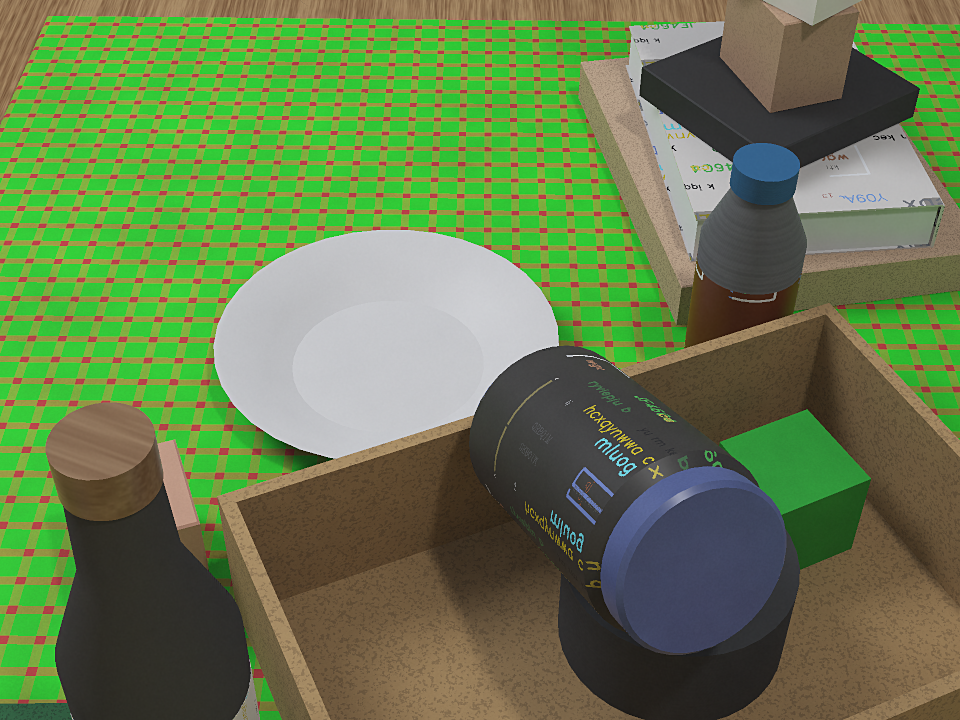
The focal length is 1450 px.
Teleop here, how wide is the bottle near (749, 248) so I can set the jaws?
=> 4.9 centimeters
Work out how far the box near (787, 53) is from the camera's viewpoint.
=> 77.4 centimeters
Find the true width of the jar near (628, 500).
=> 7.2 centimeters
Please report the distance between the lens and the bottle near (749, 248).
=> 66.5 centimeters
